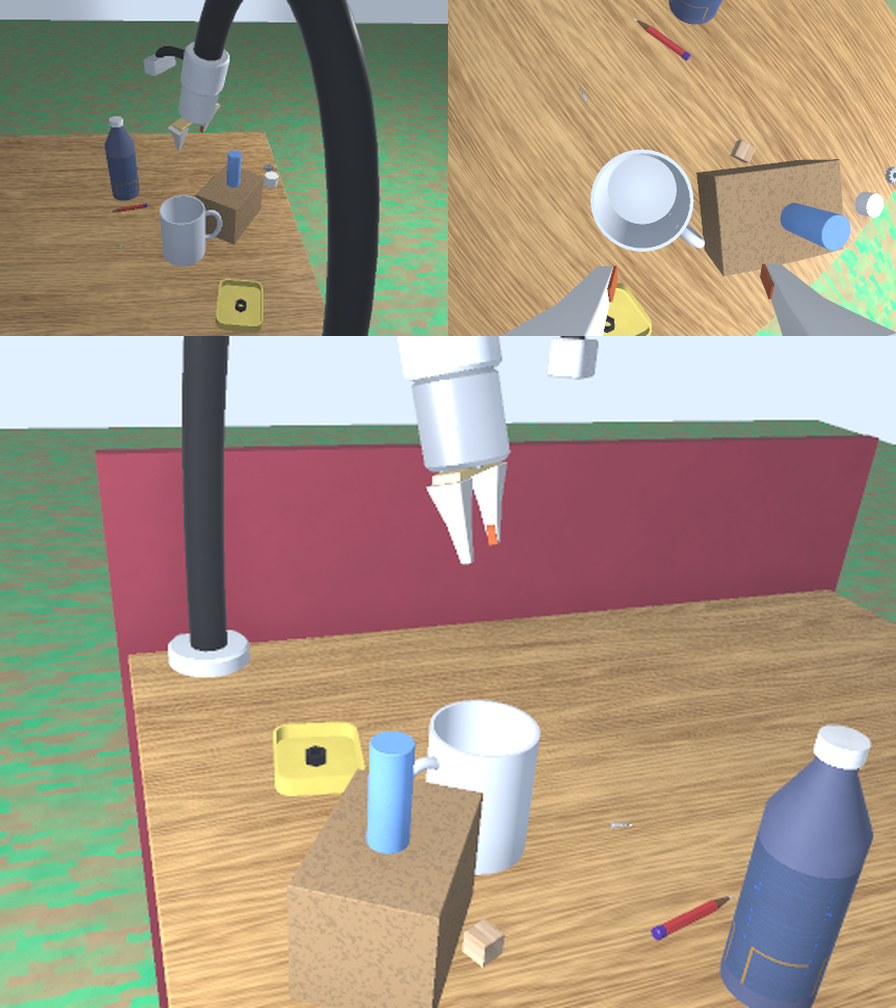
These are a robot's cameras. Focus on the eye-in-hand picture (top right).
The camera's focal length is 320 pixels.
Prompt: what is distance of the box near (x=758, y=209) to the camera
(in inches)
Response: Looks like 11.5 in.

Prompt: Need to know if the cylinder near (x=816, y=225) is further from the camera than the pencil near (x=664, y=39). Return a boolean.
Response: false

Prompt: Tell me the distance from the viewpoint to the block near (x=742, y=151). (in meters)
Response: I'd say 0.370 m.

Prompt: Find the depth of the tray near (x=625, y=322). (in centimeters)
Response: 37.8 cm or so.

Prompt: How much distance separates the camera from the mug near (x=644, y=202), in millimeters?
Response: I'd estimate 377 mm.

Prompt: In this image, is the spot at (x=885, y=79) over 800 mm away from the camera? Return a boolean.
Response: false

